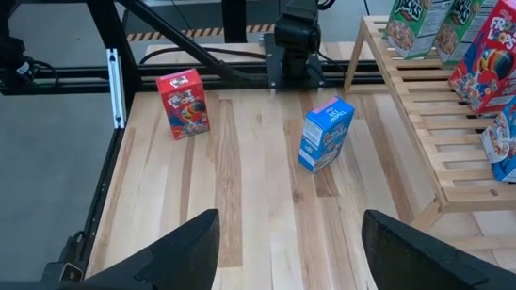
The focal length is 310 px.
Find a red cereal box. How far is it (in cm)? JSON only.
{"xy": [180, 85], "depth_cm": 52.3}
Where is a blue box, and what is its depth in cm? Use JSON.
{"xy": [329, 119], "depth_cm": 48.0}
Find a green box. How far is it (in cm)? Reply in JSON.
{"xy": [469, 13], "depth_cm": 42.6}
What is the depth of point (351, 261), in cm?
47.3
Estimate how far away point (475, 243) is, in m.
0.486
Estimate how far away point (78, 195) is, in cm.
149.6
